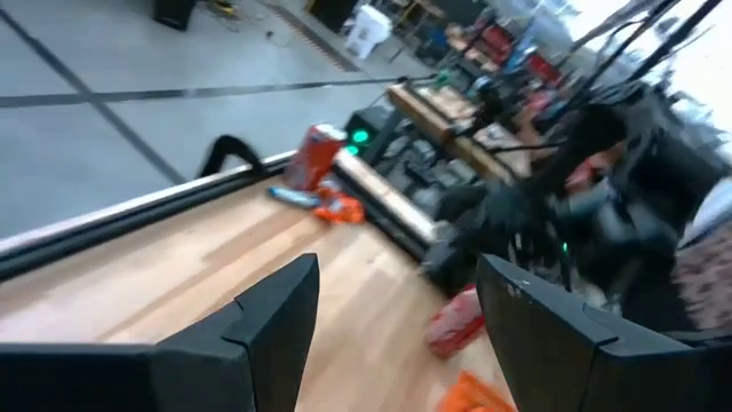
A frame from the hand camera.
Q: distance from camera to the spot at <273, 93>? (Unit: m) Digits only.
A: 3.006
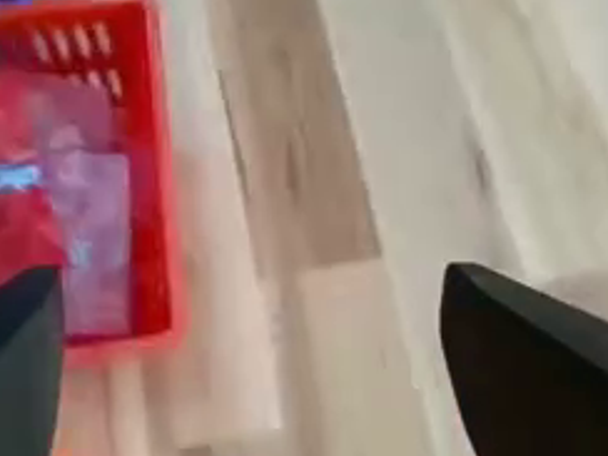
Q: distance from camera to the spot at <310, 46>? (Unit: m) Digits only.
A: 0.316
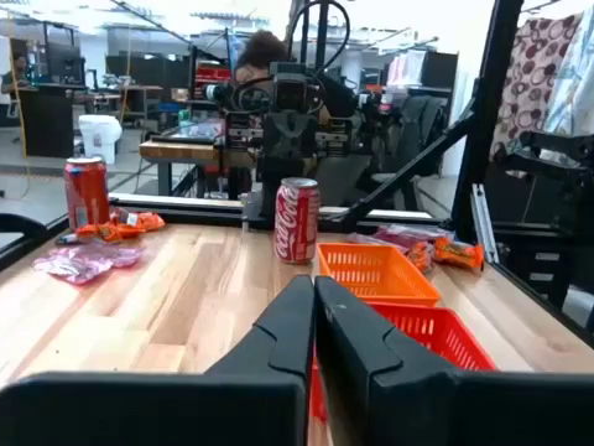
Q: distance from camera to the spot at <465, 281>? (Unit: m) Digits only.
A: 0.610
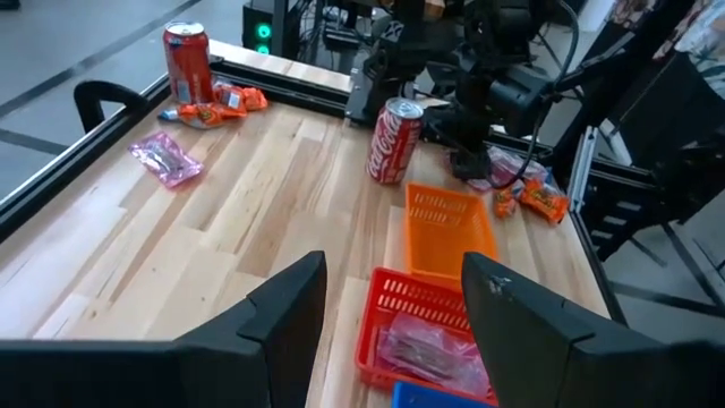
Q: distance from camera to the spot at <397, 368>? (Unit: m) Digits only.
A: 0.367
